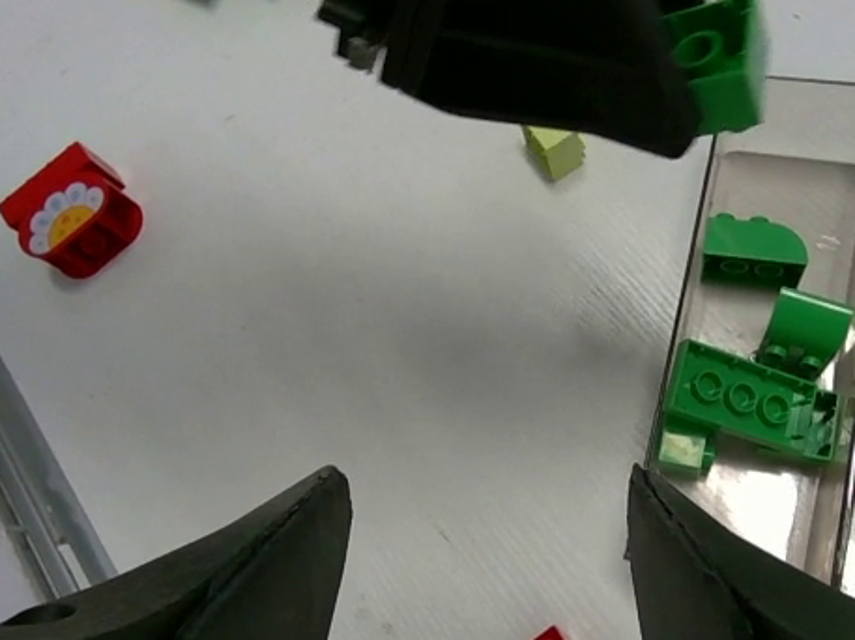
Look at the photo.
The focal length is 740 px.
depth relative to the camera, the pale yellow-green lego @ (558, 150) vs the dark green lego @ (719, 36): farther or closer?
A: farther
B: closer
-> A
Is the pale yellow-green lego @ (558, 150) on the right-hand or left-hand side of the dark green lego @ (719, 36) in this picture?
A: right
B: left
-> B
